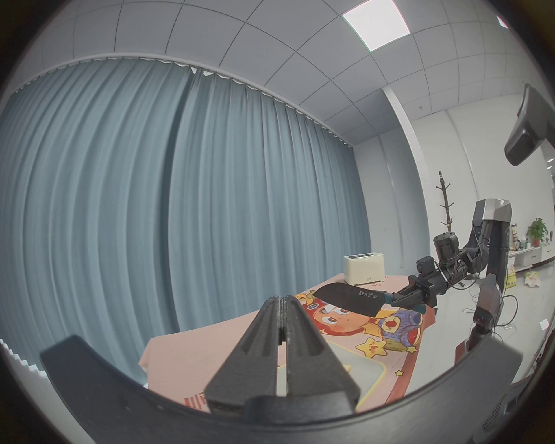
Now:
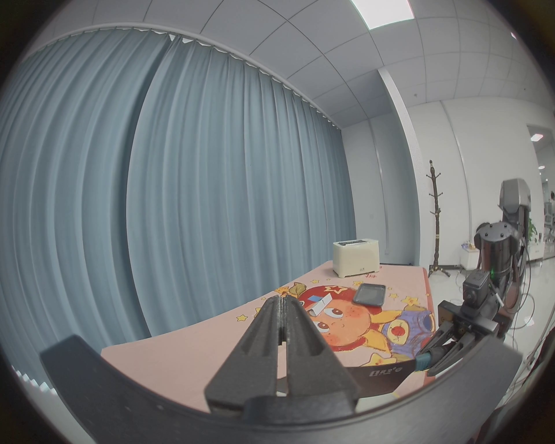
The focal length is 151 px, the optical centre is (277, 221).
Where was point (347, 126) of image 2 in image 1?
[358, 143]
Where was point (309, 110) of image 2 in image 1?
[321, 132]
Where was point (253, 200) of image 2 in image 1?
[273, 219]
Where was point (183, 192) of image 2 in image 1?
[214, 212]
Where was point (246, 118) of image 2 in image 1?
[266, 146]
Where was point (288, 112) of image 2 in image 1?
[302, 136]
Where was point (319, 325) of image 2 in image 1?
[329, 319]
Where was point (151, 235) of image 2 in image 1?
[187, 249]
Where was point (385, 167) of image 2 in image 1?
[397, 181]
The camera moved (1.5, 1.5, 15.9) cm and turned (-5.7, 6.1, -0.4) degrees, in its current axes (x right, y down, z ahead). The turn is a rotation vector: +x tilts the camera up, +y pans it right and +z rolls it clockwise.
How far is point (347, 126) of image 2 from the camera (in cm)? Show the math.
Same point in image 1: (358, 143)
Lens distortion: too large to triangulate
Estimated depth ≈ 267.6 cm
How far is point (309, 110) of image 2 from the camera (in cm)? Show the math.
Same point in image 1: (321, 132)
Lens distortion: too large to triangulate
Estimated depth ≈ 195.0 cm
